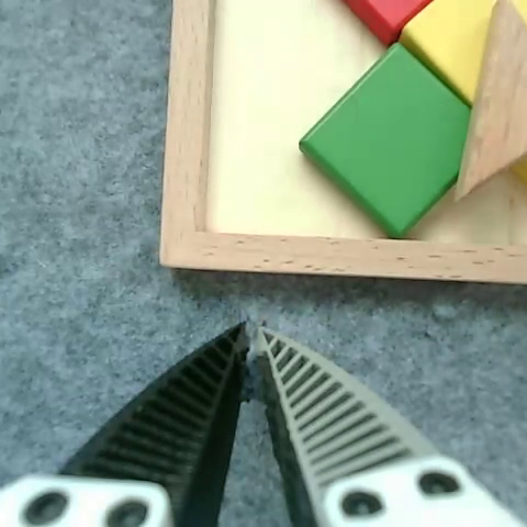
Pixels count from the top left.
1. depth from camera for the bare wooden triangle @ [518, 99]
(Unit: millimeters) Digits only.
109
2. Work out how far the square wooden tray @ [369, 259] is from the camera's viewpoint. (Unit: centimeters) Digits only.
12.2
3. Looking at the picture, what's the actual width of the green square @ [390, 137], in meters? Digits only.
0.035
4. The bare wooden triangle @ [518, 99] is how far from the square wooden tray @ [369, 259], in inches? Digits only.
1.9
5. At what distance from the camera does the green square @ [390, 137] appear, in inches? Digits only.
4.7
